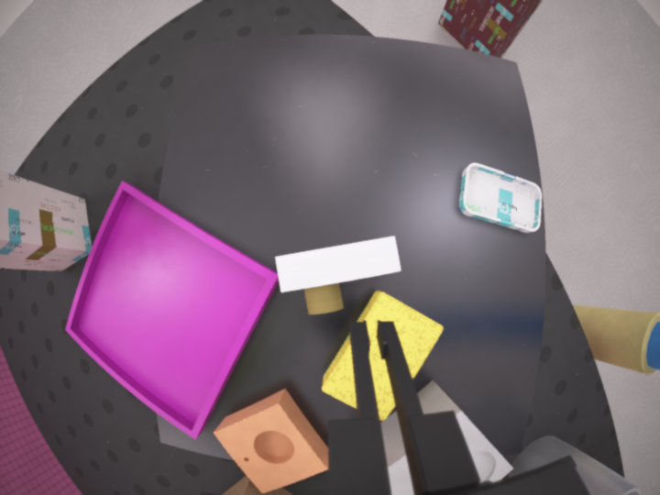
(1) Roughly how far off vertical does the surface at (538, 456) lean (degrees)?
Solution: About 4°.
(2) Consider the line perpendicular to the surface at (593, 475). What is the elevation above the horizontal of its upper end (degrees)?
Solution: About 1°.
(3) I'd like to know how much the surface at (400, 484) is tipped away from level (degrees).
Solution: About 0°.
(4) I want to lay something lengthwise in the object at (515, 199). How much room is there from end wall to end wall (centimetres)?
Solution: About 8.7 cm.
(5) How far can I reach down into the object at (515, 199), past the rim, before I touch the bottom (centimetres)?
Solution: About 0.9 cm.
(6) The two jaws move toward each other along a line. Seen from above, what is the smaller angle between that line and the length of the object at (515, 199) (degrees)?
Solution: About 13°.
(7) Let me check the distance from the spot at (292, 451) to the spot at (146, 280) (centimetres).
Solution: About 21.9 cm.
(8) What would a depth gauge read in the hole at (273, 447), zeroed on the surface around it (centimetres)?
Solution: About 1.2 cm.
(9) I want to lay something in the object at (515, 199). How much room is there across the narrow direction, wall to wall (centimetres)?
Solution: About 4.7 cm.
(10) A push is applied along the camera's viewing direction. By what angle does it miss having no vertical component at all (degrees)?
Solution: About 85°.
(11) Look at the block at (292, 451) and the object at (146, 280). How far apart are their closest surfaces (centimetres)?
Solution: About 1.5 cm.
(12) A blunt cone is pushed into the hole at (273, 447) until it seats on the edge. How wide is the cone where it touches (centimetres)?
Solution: About 3.6 cm.
